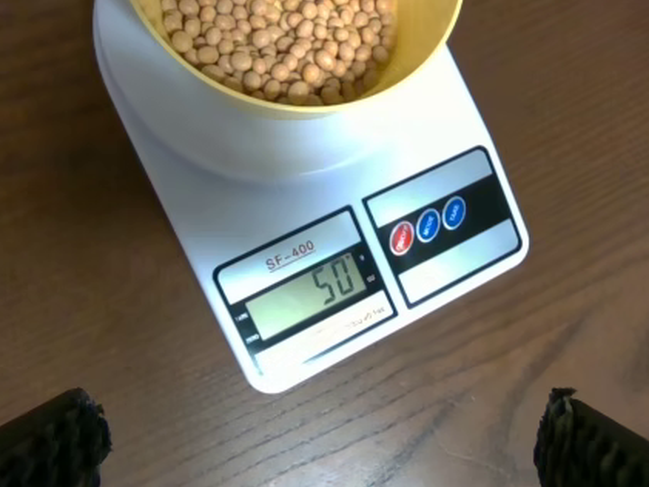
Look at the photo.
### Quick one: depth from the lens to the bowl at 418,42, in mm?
around 193 mm

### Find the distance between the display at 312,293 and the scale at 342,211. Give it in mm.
around 39 mm

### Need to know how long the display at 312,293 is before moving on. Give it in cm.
around 5 cm

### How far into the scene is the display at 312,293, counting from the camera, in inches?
around 9 in

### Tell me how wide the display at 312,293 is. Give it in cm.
around 2 cm

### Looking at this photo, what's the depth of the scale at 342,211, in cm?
around 23 cm

